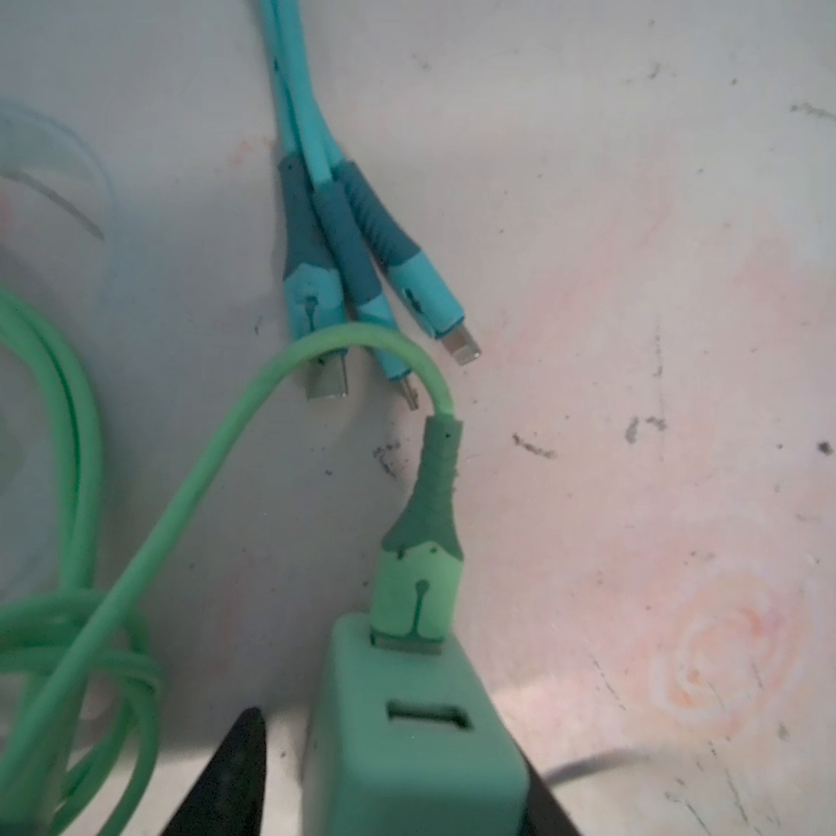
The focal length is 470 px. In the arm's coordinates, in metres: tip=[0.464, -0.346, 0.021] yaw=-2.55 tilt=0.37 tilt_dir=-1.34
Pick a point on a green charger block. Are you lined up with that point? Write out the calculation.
Green charger block: at (414, 761)
Going straight down, the gripper lands at: (353, 706)
Error right in the image ~ 0.003 m
Error up in the image ~ 0.016 m (measured in the arm's xy plane; from this camera angle, the point appears below the landing spot)
Image right, in the arm's axes = (cos(yaw), sin(yaw)) = (cos(-2.55), sin(-2.55)) = (-0.830, -0.558)
Image up, in the arm's axes = (-sin(yaw), cos(yaw)) = (0.558, -0.830)
Move = error right * image right + error up * image up = 0.003 * (-0.830, -0.558) + 0.016 * (0.558, -0.830) = (0.006, -0.015) m
New position = tip + move = (0.464, -0.346) + (0.006, -0.015) = (0.470, -0.361) m
Length of the move = sqrt(0.006**2 + (-0.015)**2) = 0.016 m
Lined up (within 0.02 m)? 0.016 < 0.02, so yes
